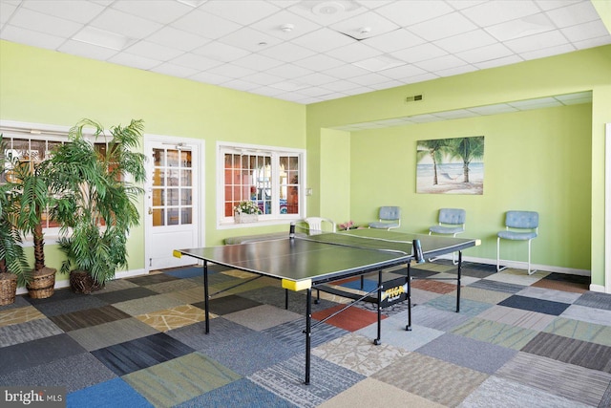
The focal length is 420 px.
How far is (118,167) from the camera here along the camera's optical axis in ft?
17.5

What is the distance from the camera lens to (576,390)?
2.75 metres

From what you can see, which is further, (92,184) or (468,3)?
(92,184)

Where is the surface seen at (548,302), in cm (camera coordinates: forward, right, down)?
(481, 281, 114)

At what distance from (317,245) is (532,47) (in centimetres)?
363

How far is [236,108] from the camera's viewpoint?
732 centimetres

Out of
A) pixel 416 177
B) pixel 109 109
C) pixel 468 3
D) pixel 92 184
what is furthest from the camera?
pixel 416 177

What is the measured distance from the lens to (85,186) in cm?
563

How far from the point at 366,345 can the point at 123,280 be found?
390cm

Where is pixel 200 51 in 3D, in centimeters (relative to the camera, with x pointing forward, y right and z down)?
(526, -133, -193)

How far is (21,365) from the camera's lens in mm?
3107

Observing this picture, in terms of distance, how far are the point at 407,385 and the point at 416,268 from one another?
408 cm

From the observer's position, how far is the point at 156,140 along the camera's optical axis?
20.9 ft

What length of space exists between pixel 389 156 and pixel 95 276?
5574 millimetres

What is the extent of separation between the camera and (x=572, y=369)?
10.0ft

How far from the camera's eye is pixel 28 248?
521 centimetres

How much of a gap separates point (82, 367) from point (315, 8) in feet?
12.0

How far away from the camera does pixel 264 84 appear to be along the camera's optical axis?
6883 mm

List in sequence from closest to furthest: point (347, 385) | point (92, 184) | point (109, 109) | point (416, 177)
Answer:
point (347, 385) → point (92, 184) → point (109, 109) → point (416, 177)

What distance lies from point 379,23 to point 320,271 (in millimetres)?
2917

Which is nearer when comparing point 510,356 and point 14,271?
point 510,356

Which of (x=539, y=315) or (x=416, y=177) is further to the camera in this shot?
(x=416, y=177)

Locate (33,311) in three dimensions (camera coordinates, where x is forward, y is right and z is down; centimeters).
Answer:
(440, -287, 114)
